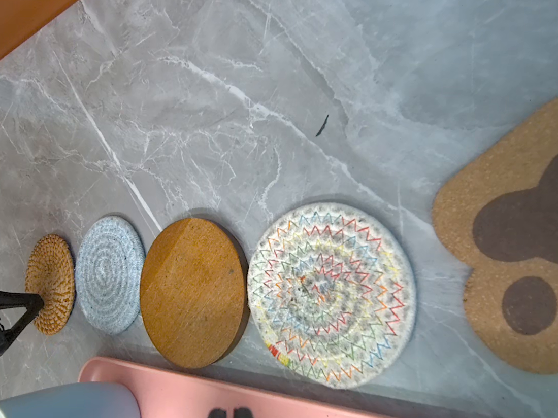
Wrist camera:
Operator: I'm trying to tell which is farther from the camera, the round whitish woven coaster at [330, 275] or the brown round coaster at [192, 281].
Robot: The brown round coaster is more distant.
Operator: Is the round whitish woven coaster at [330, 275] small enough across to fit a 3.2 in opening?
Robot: no
